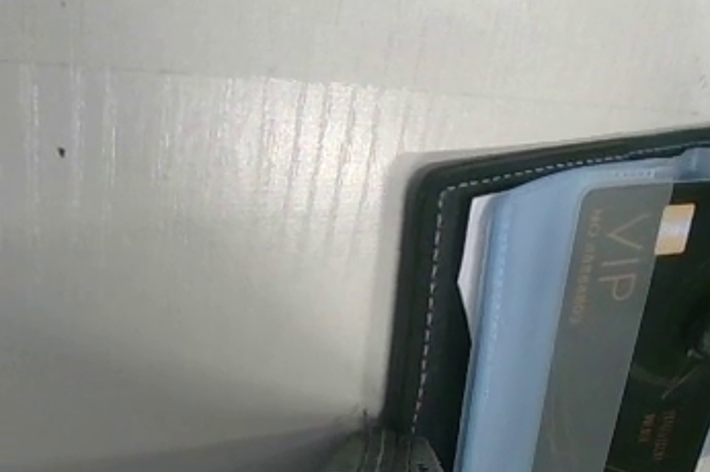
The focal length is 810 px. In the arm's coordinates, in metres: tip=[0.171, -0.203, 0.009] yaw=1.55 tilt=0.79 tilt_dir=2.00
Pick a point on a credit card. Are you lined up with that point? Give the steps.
Credit card: pixel (657, 349)
Spot straight below the gripper: (372, 433)
Offset right in the image ≈ 0.077 m
Offset up in the image ≈ -0.009 m, ignoring height (the point only appears above the landing spot because of the viewpoint)
Image right, in the arm's axes = (cos(yaw), sin(yaw)) = (cos(1.55), sin(1.55)) = (0.021, 1.000)
Image up, in the arm's axes = (-sin(yaw), cos(yaw)) = (-1.000, 0.021)
Move = offset right × image right + offset up × image up = 0.077 × (0.021, 1.000) + (-0.009) × (-1.000, 0.021) = (0.011, 0.077) m
Target = tip + move = (0.171, -0.203) + (0.011, 0.077) = (0.182, -0.126) m
Length of the move = √(0.011² + 0.077²) = 0.078 m
Lined up (within 0.02 m)? 0.078 ≥ 0.02, so no
